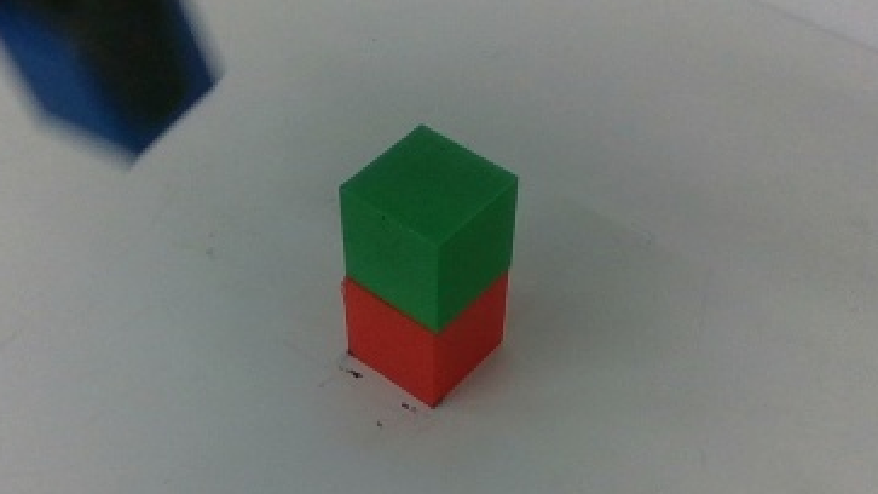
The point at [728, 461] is 0.0 centimetres above the table.
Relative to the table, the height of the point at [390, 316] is 4.5 centimetres.
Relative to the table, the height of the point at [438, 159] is 10.2 centimetres.
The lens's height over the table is 38.0 centimetres.
